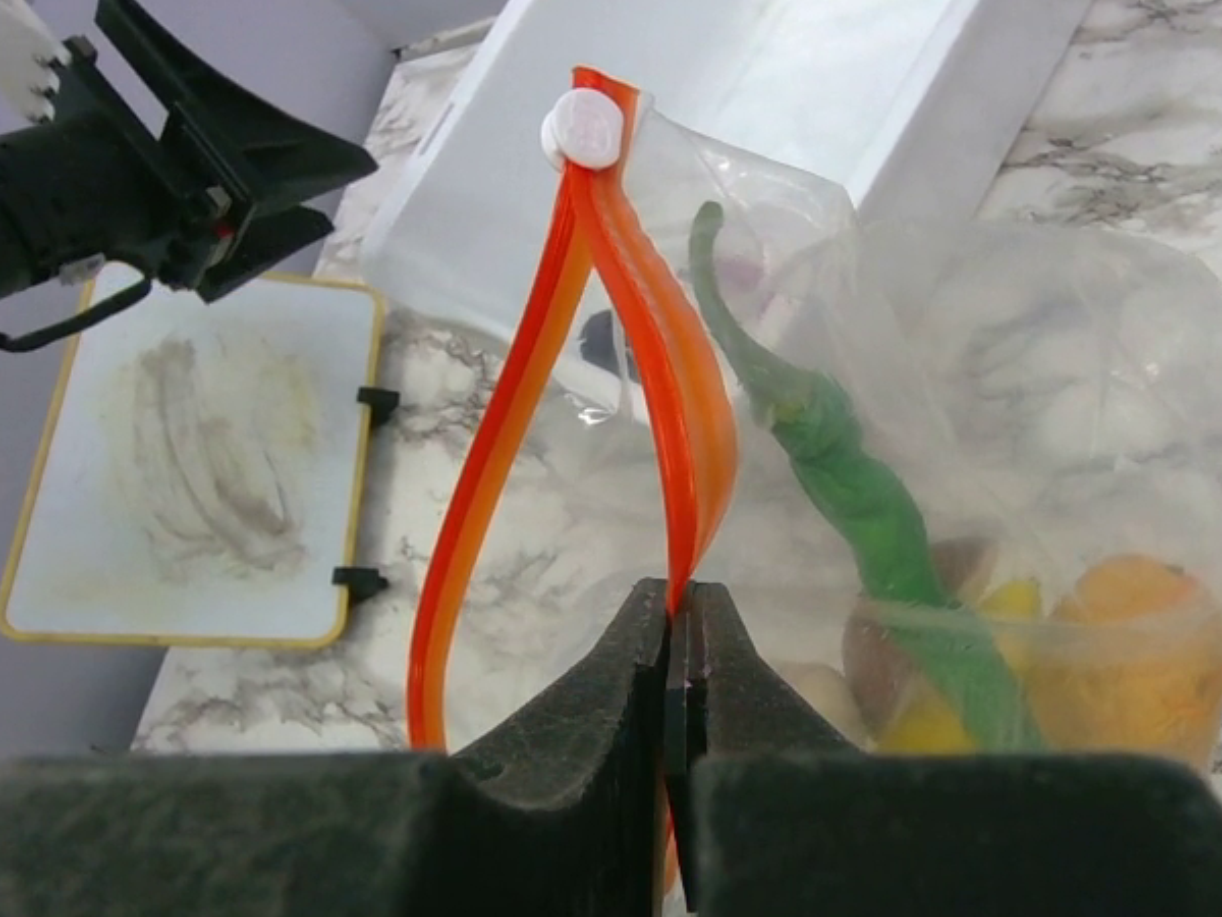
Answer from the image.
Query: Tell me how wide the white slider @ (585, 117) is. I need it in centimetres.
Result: A grasp on the white slider @ (585, 117) requires a jaw opening of about 1.5 centimetres.
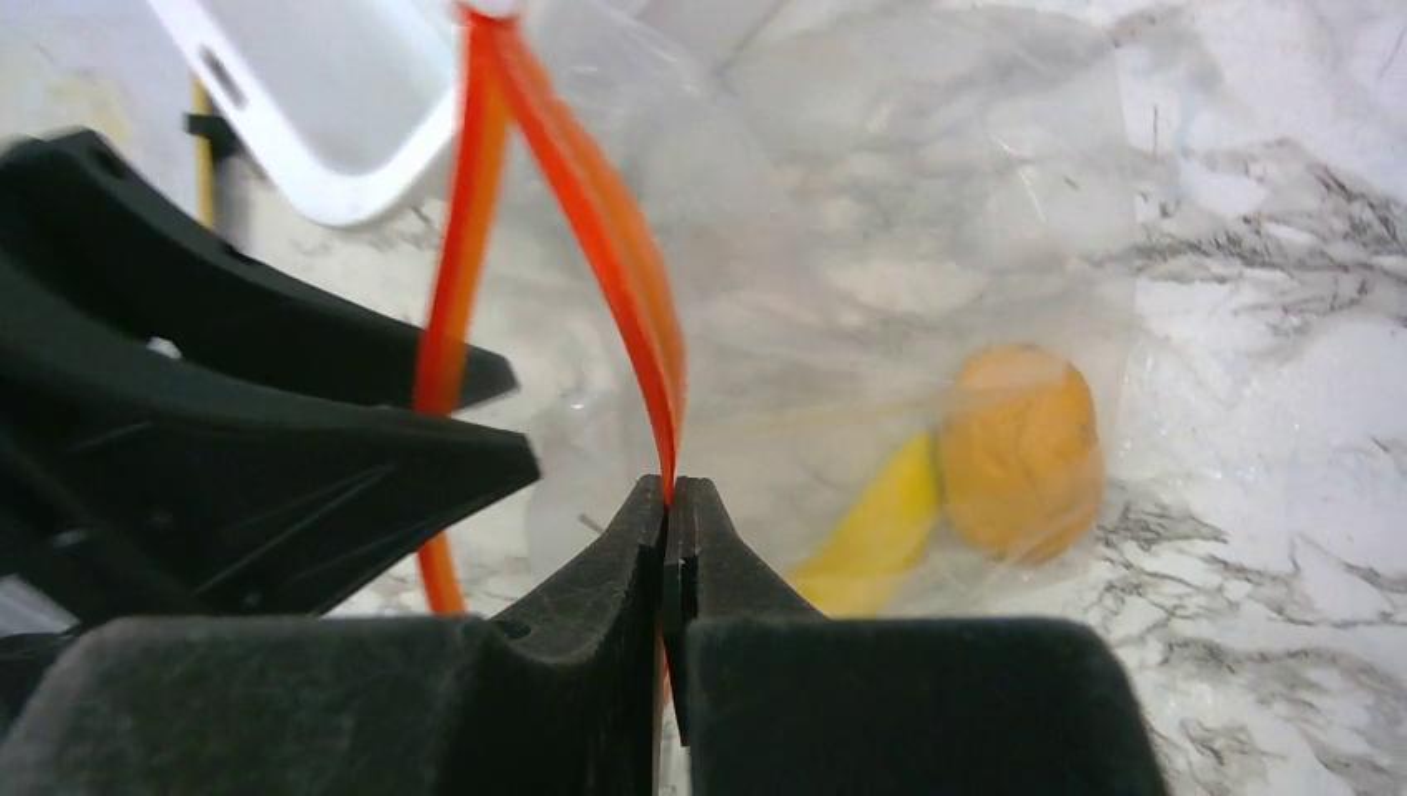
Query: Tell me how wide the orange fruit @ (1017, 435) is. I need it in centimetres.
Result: A grasp on the orange fruit @ (1017, 435) requires a jaw opening of about 6.7 centimetres.
